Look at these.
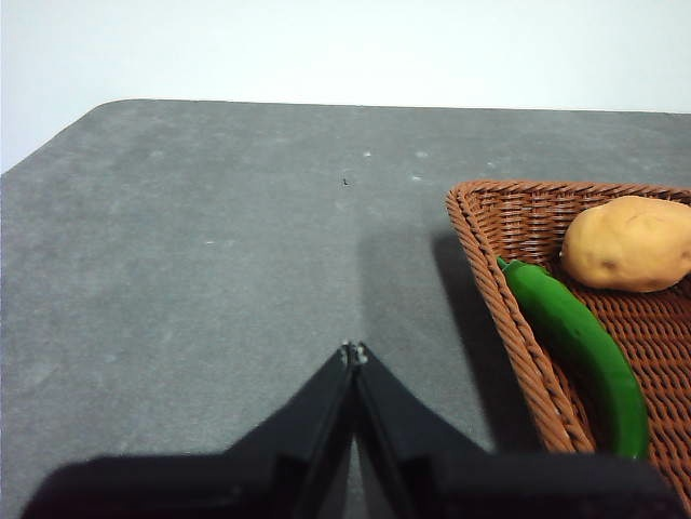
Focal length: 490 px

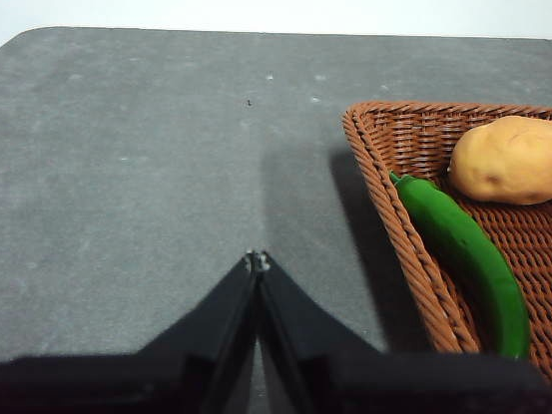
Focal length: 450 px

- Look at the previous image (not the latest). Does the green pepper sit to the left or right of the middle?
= right
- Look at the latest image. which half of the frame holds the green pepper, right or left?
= right
